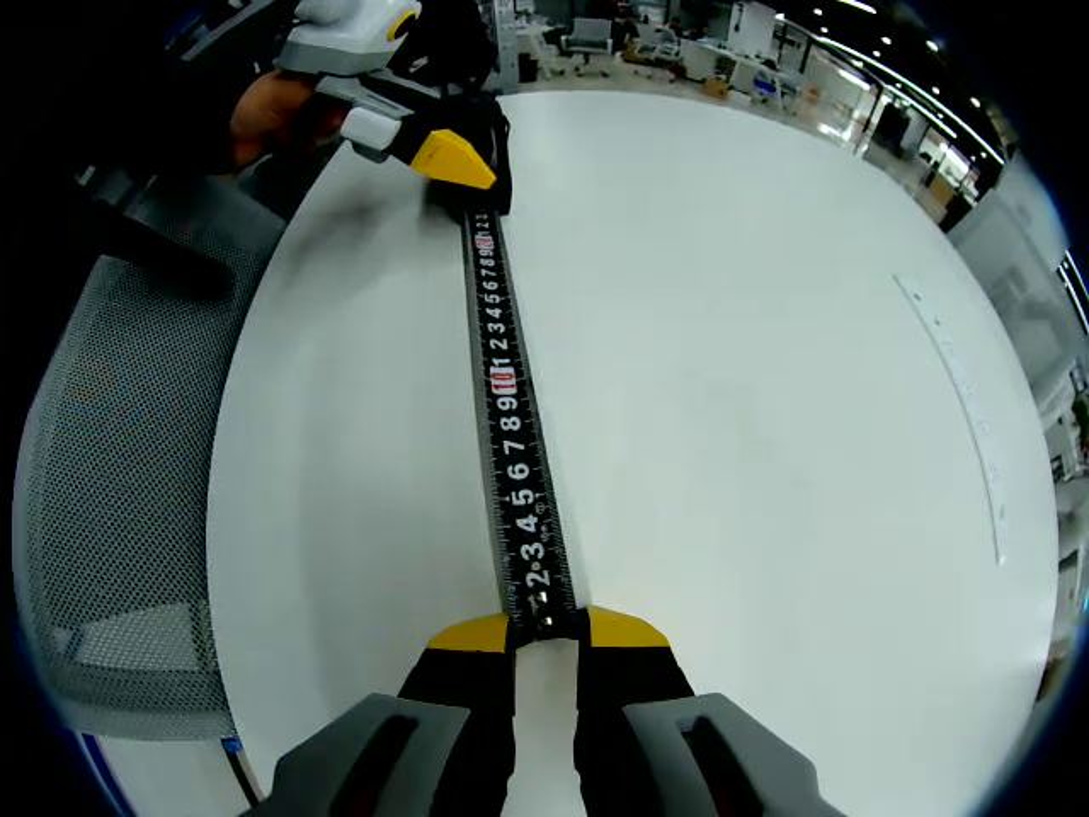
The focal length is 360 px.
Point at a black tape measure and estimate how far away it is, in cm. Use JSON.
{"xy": [528, 531], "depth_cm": 11.5}
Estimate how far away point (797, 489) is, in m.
0.141
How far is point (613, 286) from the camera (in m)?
0.181
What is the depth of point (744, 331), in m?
0.172
